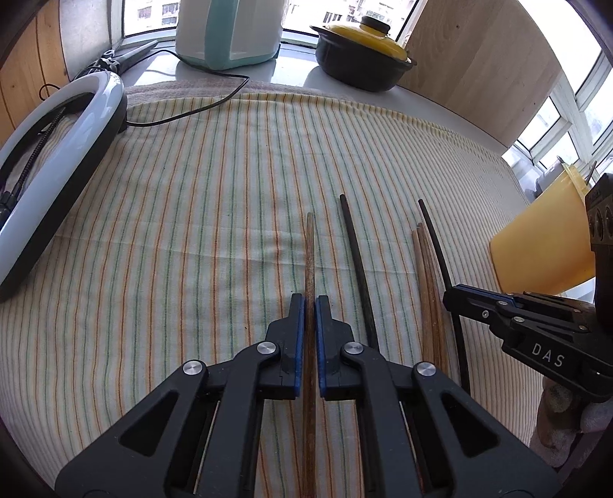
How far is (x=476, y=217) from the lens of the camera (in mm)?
230

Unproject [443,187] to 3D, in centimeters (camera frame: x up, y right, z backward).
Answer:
(6.4, 15.4, -23.2)

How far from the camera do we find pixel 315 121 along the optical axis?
21.9 cm

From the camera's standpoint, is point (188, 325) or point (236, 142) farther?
point (236, 142)

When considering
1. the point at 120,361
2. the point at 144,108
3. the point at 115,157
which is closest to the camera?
the point at 120,361

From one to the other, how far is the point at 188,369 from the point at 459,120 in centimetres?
65.5

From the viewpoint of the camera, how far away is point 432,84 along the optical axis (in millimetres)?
387

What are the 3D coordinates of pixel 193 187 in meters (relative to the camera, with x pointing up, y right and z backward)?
(0.038, -0.079, -0.147)

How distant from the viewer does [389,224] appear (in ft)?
0.588

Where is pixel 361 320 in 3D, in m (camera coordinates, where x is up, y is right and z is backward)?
(-0.047, 0.033, -0.136)

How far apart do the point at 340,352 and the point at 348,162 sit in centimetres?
16.6

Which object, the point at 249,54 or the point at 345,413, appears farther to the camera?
the point at 249,54

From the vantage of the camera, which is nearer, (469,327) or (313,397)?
(313,397)

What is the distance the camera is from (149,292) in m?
0.109

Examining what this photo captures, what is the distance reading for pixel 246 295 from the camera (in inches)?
4.93

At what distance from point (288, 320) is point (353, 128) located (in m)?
0.214

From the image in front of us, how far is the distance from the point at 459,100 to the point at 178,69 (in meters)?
0.598

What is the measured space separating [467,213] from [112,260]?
328mm

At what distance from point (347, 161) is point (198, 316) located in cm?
17.1

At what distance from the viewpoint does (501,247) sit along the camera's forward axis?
0.192 meters

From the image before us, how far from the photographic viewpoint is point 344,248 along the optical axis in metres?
0.157

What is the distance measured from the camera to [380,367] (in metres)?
0.068

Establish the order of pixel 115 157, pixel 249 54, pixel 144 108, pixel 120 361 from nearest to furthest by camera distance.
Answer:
1. pixel 120 361
2. pixel 115 157
3. pixel 144 108
4. pixel 249 54
